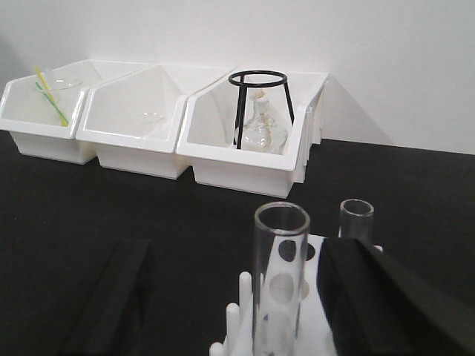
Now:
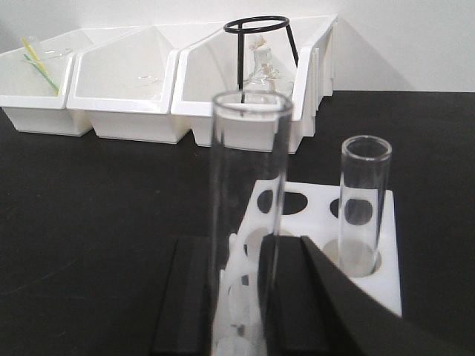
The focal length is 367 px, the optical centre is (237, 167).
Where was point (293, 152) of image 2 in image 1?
[285, 197]
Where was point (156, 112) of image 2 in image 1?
[162, 150]
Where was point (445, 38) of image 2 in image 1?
[423, 102]
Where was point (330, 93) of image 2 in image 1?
[319, 142]
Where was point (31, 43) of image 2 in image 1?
[42, 71]
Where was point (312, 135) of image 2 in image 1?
[302, 181]
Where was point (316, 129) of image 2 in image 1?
[306, 176]
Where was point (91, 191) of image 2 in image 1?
[96, 221]
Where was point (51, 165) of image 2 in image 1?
[56, 191]
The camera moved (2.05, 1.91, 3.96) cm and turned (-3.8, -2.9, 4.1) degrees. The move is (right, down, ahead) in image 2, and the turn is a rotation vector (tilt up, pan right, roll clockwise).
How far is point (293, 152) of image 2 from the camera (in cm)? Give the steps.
In image 1: (285, 197)
Lens distortion: small
With the camera's turn undone = (285, 197) rotated by (3.8, 2.9, -4.1) degrees = (305, 169)
Parallax in y = 169 − 152 = 17 px
Pixels from centre = 169 − 167 = 2 px
Depth = (focal length × move down − pixels from centre × move ahead) ÷ parallax = (367 × 1.91 − 2 × 3.96) ÷ 17 = (700.97 − 7.92) ÷ 17 = 693.05 ÷ 17 = 40.8 cm
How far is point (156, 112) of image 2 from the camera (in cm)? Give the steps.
In image 1: (162, 150)
Lens distortion: small
With the camera's turn undone = (162, 150) rotated by (3.8, 2.9, -4.1) degrees = (179, 131)
Parallax in x = 179 − 156 = 23 px
Pixels from centre = 179 − 237 = -58 px
Depth = (focal length × move right − pixels from centre × move ahead) ÷ parallax = (367 × 2.05 − (-58) × 3.96) ÷ 23 = (752.35 − (-229.68)) ÷ 23 = 982.03 ÷ 23 = 42.7 cm
